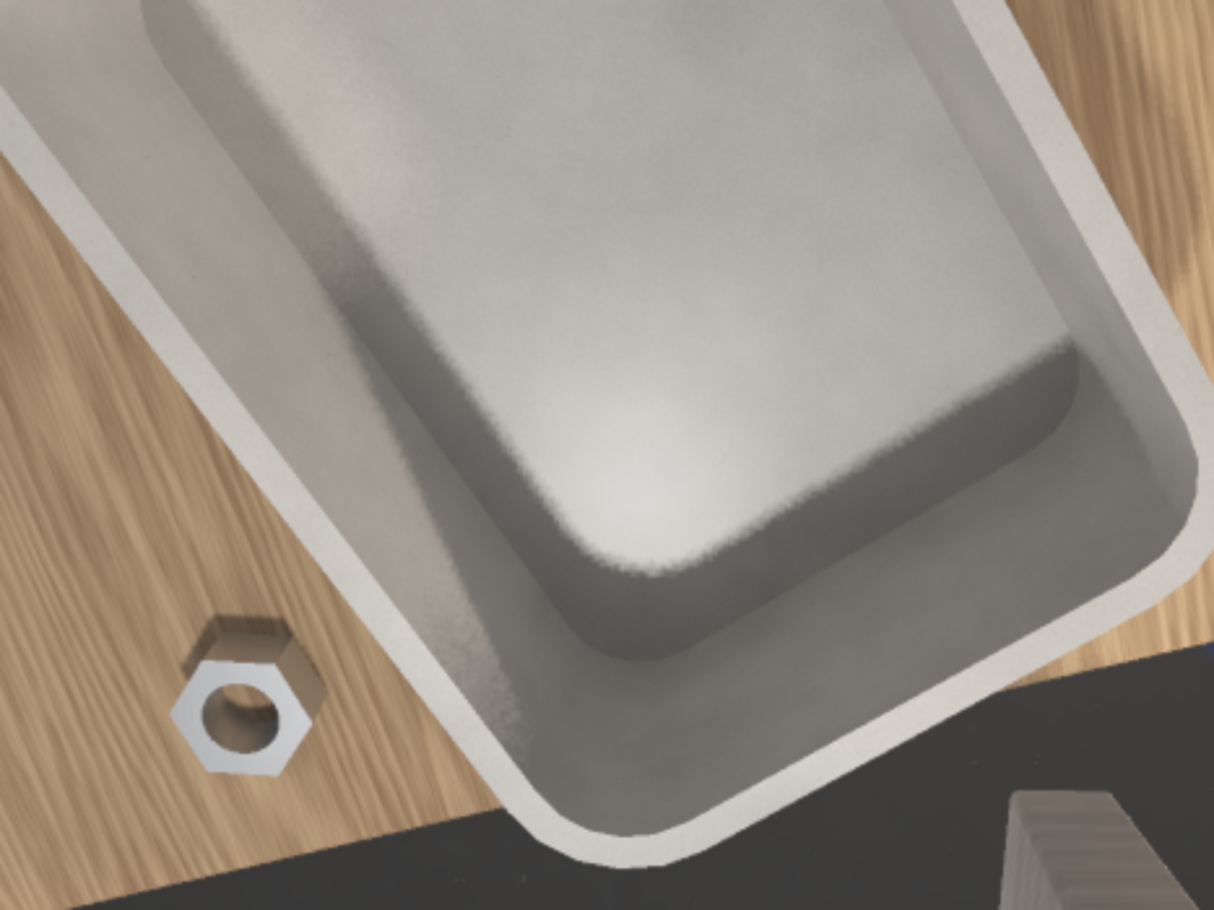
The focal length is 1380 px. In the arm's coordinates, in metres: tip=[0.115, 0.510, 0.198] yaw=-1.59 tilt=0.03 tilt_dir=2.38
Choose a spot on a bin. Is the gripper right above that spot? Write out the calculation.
Bin: pixel (594, 235)
Spot straight below the gripper: (611, 310)
Error right in the picture ≈ -0.004 m
Error up in the picture ≈ 0.018 m
Picture right, in the arm's axes = (cos(yaw), sin(yaw)) = (cos(-1.59), sin(-1.59)) = (-0.019, -1.000)
Picture up, in the arm's axes = (-sin(yaw), cos(yaw)) = (1.000, -0.019)
Move = error right × picture right + error up × picture up = -0.004 × (-0.019, -1.000) + 0.018 × (1.000, -0.019) = (0.018, 0.004) m
Target = tip + move = (0.115, 0.510) + (0.018, 0.004) = (0.133, 0.514) m
Length of the move = √(0.018² + 0.004²) = 0.018 m
Lined up (within 0.02 m)? 0.018 < 0.02, so yes
